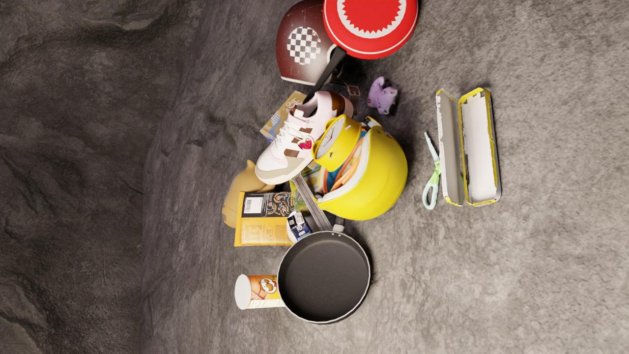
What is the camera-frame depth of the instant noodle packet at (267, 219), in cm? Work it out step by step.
Edge pixels: (238, 210), (294, 210)
Physical span parallel to the image plane ≈ 16.0 cm
Apparent span = 294 - 238 = 56 px
Focal length ≈ 450 px
Depth = focal length · physical span / apparent span = 450 · 16.0 / 56 = 128.6 cm
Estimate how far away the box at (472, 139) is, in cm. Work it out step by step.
Edge pixels: (467, 92), (476, 206)
Physical span parallel to the image plane ≈ 19.3 cm
Apparent span = √((476 - 467)² + (206 - 92)²) = 114 px
Depth = focal length · physical span / apparent span = 450 · 19.3 / 114 = 76.2 cm
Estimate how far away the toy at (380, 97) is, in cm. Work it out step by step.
Edge pixels: (384, 78), (367, 105)
Physical span parallel to the image plane ≈ 7.4 cm
Apparent span = √((384 - 367)² + (105 - 78)²) = 32 px
Depth = focal length · physical span / apparent span = 450 · 7.4 / 32 = 104.1 cm
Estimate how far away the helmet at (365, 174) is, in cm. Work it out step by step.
Edge pixels: (367, 117), (367, 220)
Physical span parallel to the image plane ≈ 21.4 cm
Apparent span = 220 - 117 = 103 px
Depth = focal length · physical span / apparent span = 450 · 21.4 / 103 = 93.5 cm
